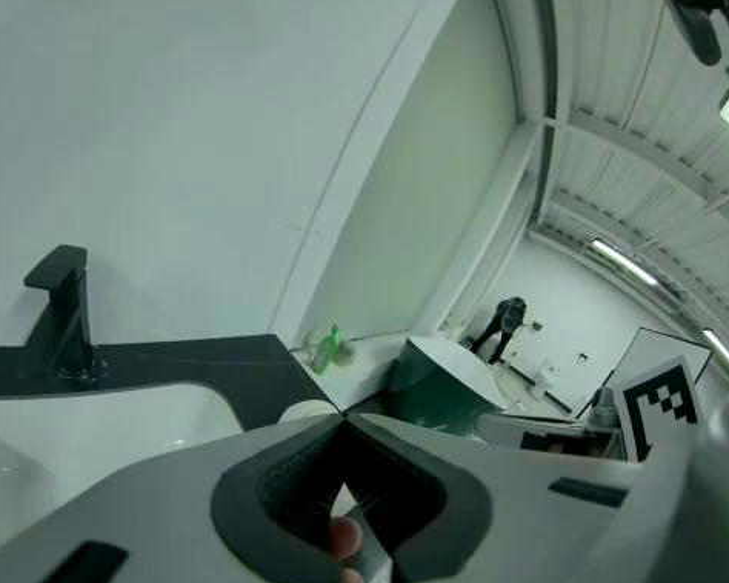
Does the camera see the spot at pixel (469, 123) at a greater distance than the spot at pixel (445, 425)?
no

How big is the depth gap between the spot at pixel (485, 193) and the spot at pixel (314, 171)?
127.2 centimetres

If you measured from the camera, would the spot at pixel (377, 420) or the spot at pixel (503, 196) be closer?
the spot at pixel (377, 420)

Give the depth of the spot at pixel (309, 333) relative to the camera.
97.1 centimetres

